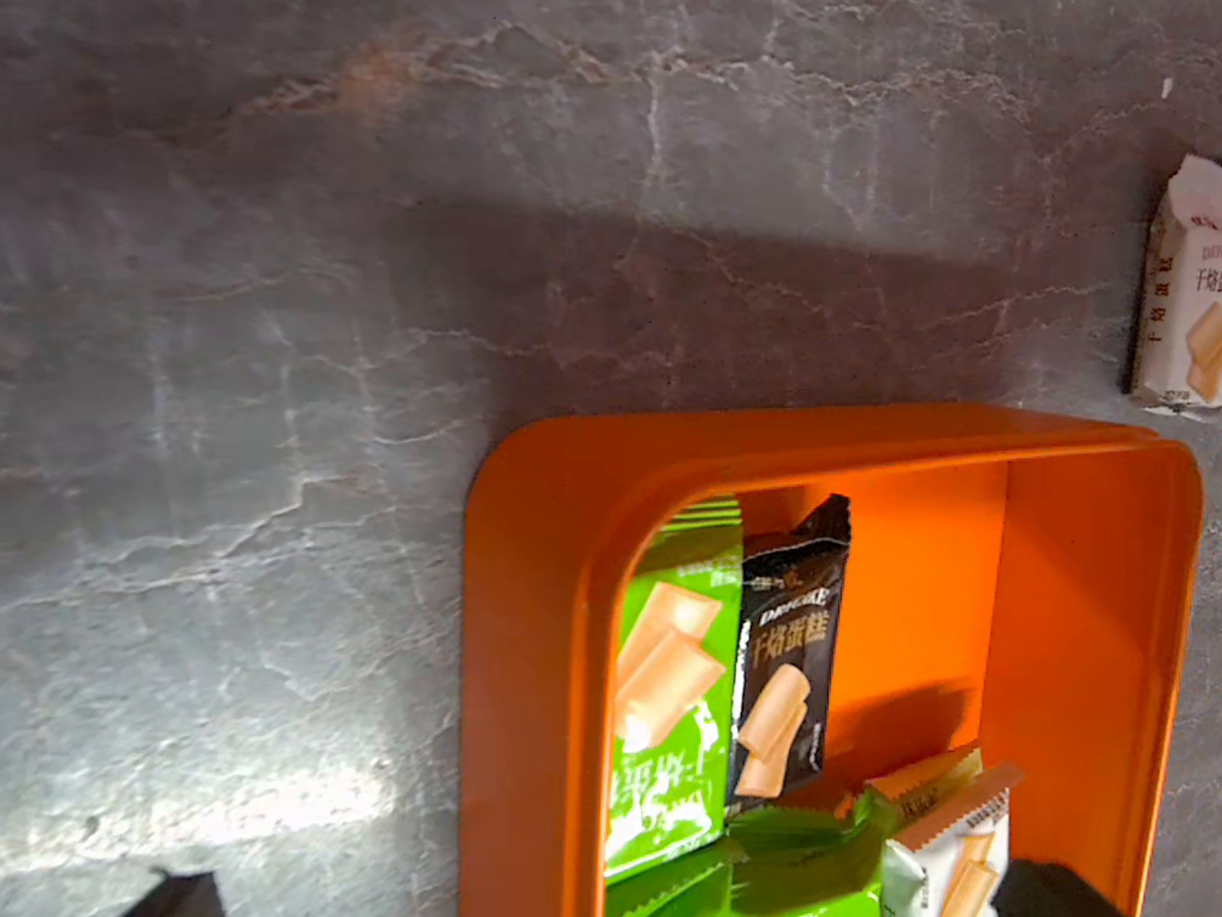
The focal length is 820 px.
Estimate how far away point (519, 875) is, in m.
0.16
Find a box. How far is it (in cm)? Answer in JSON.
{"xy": [1016, 611], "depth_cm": 27.0}
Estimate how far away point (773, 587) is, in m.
0.19
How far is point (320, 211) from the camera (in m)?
0.15
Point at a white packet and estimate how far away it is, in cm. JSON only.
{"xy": [1201, 252], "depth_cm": 28.5}
